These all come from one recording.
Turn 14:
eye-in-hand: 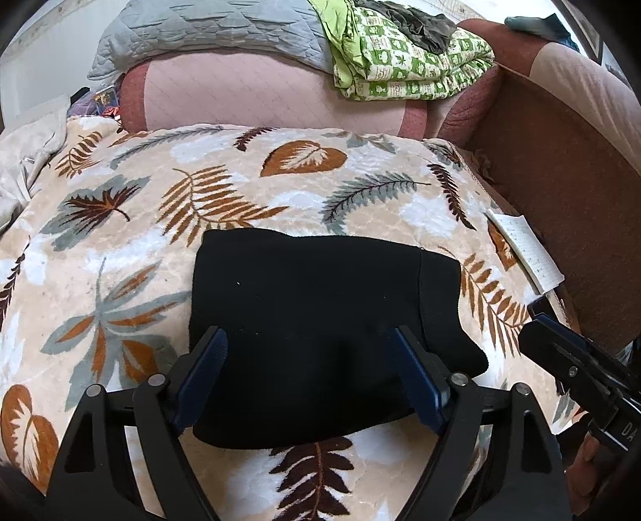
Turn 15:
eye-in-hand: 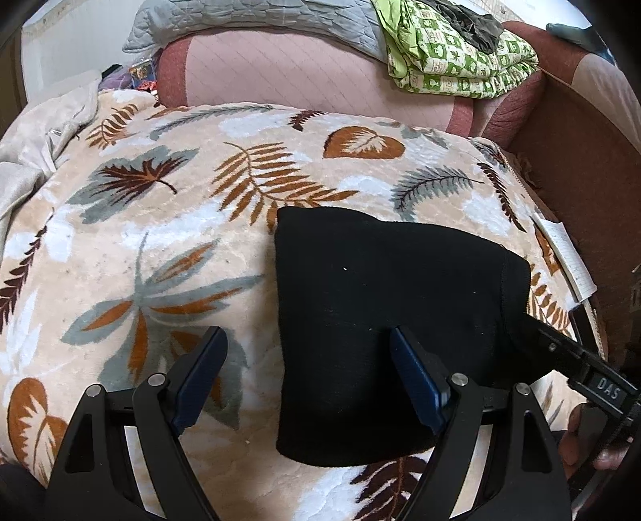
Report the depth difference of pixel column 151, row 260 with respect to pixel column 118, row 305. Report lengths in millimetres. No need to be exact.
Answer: Something like 28 mm.
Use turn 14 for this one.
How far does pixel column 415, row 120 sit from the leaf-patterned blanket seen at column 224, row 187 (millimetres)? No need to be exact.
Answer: Just about 527 mm.
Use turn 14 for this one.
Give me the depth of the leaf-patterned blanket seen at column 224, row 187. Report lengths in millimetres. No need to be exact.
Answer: Somewhere near 294 mm.
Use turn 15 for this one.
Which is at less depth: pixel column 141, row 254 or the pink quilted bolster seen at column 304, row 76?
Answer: Pixel column 141, row 254, I think.
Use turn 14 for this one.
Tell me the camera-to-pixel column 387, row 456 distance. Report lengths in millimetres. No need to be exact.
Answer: The depth is 137 mm.
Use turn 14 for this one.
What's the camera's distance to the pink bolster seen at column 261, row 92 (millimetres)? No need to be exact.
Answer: The camera is 433 mm from the pink bolster seen at column 261, row 92.
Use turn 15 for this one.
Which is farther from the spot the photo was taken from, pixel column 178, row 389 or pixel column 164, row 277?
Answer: Pixel column 164, row 277 is the farther one.
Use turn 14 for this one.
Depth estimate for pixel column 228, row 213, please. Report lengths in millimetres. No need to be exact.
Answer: About 265 mm.
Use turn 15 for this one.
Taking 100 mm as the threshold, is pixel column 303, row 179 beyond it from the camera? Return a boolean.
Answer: True
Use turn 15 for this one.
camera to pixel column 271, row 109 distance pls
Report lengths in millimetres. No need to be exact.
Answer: It's about 394 mm away.
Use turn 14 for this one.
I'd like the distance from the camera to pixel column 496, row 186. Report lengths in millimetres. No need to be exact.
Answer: It's about 488 mm away.
